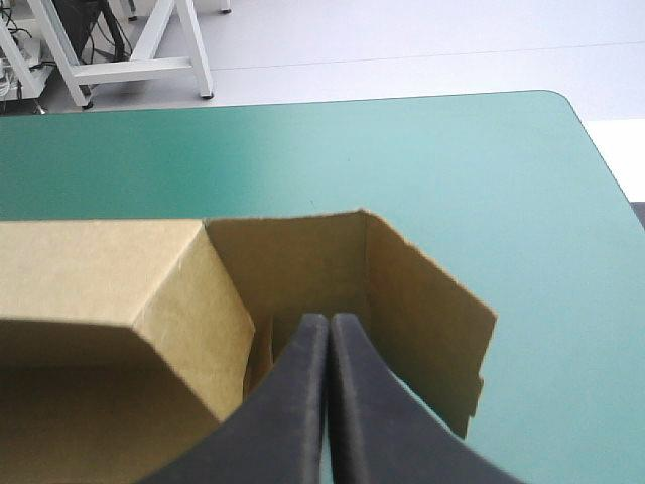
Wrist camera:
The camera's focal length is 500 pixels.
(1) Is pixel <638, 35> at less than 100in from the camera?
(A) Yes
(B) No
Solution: (A)
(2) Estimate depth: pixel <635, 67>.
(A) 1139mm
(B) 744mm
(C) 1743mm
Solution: (C)
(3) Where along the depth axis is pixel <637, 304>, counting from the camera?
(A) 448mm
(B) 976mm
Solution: (A)
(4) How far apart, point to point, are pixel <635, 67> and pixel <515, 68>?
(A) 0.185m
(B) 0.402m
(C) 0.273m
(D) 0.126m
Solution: (B)
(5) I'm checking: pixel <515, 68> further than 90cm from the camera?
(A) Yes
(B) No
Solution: (A)
